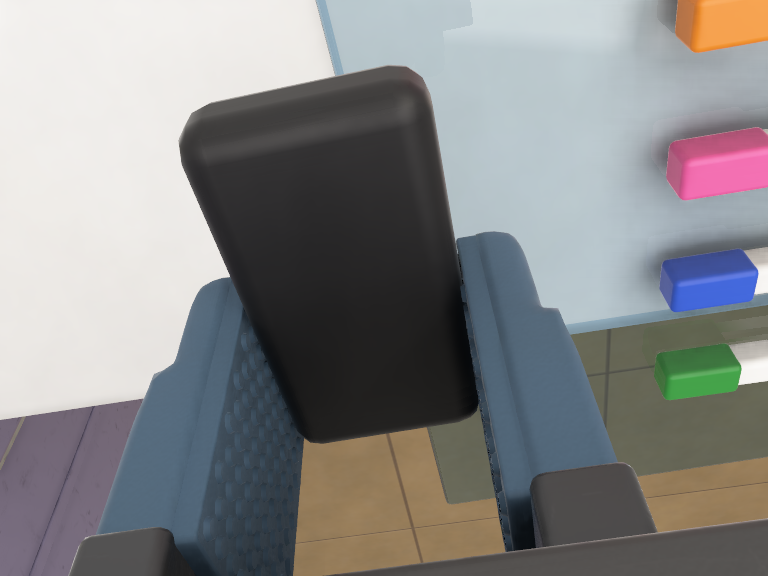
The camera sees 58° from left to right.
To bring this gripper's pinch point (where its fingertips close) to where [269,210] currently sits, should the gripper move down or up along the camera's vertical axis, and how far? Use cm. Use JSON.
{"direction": "up", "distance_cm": 2.0}

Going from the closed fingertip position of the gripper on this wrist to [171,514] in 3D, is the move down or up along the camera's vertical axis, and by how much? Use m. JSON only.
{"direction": "down", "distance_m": 0.019}

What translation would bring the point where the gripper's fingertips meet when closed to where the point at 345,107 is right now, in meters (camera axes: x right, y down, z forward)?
(-0.003, -0.032, -0.041)

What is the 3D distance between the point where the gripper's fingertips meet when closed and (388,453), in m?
1.387

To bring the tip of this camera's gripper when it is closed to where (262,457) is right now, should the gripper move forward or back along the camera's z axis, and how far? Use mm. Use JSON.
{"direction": "back", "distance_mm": 22}

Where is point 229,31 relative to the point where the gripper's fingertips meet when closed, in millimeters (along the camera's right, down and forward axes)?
(-38, -75, 46)

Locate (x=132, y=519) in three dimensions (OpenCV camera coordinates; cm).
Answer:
(-3.0, 2.8, 8.3)

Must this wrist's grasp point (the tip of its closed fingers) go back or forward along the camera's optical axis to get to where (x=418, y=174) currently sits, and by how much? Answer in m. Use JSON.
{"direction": "back", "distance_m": 0.036}

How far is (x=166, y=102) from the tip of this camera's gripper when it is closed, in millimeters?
101

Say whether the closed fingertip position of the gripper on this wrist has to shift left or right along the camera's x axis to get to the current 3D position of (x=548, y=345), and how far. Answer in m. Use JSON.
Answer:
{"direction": "right", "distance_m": 0.024}

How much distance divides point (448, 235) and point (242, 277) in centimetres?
3.2

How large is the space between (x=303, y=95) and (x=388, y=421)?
62 millimetres

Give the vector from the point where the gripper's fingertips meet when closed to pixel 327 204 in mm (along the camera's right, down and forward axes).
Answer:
(-6, -20, -34)

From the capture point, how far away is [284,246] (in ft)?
0.332

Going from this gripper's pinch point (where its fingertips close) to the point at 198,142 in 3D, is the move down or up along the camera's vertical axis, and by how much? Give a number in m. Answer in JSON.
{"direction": "up", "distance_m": 0.028}

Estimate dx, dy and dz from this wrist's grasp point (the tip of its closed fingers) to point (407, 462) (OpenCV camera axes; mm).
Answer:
(53, 371, 1366)

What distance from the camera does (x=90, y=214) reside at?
210 mm

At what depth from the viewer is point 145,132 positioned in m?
0.194

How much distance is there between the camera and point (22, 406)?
0.263m

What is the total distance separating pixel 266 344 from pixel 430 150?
4.3 cm
